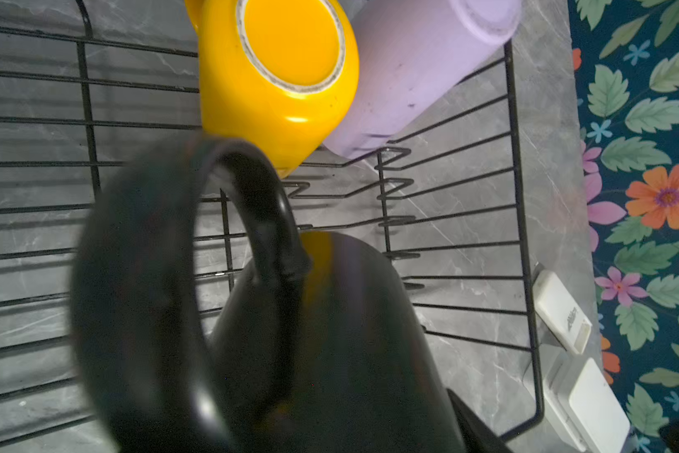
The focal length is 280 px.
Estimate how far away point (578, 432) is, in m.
0.365
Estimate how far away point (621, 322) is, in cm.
47.6
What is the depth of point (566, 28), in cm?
42.8
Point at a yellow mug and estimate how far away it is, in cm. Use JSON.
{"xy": [277, 43], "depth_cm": 12.3}
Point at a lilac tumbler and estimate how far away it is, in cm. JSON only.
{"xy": [427, 38], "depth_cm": 14.1}
